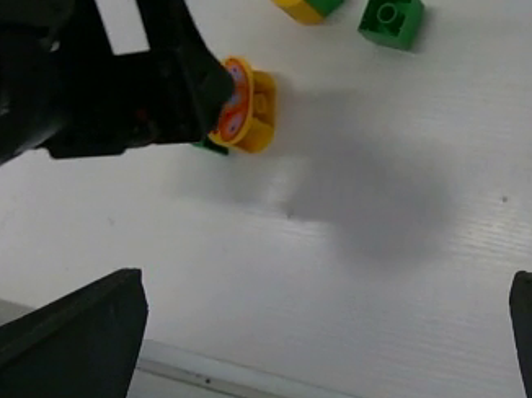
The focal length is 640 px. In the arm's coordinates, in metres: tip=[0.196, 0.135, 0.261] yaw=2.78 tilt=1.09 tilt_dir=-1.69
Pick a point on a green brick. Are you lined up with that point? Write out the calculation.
Green brick: pixel (392, 17)
Going straight down, the gripper lands at: (528, 302)
Gap right in the picture ≈ -0.077 m
Gap up in the picture ≈ 0.186 m
Picture right, in the arm's axes = (cos(yaw), sin(yaw)) = (cos(2.78), sin(2.78)) = (-0.935, 0.354)
Picture up, in the arm's axes = (-sin(yaw), cos(yaw)) = (-0.354, -0.935)
Move = gap right * picture right + gap up * picture up = -0.077 * (-0.935, 0.354) + 0.186 * (-0.354, -0.935) = (0.006, -0.201) m
Goal = tip + move = (0.196, 0.135) + (0.006, -0.201) = (0.202, -0.066) m
Distance to move = sqrt(0.006^2 + (-0.201)^2) = 0.201 m
Lined up (within 0.02 m)? 0.201 >= 0.02, so no
